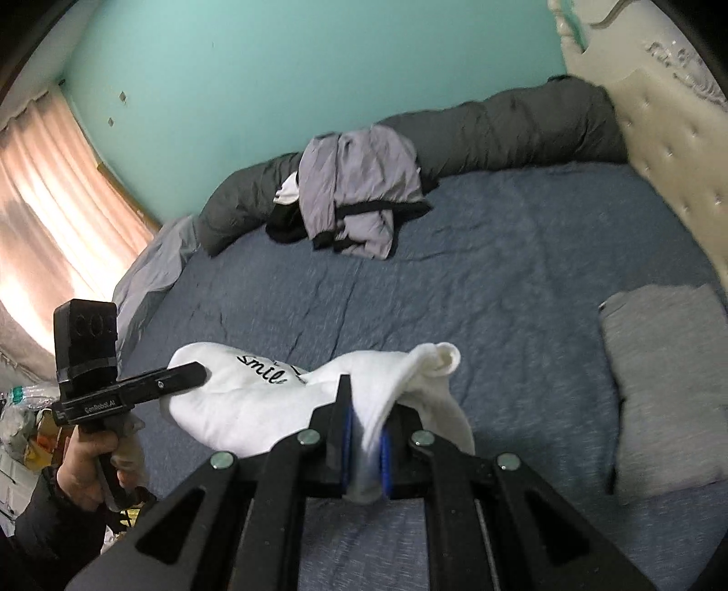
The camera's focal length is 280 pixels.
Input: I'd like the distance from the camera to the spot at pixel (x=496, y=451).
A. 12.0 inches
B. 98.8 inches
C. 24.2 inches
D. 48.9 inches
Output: A
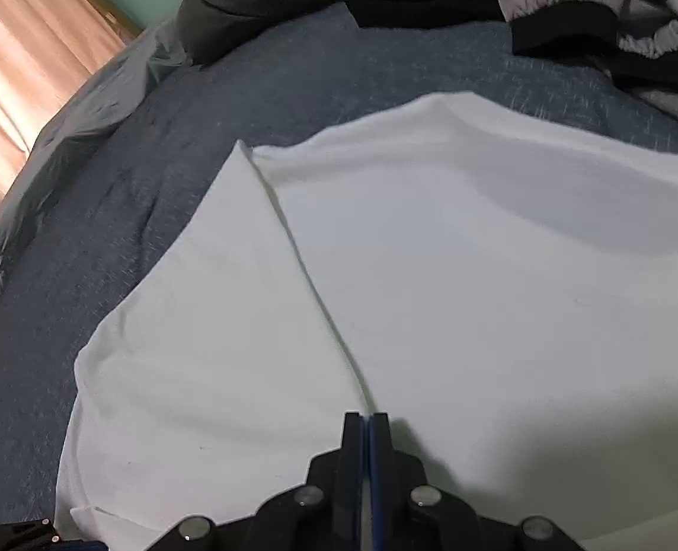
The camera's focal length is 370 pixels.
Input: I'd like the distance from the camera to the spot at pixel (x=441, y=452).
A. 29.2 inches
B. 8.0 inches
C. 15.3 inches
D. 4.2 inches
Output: D
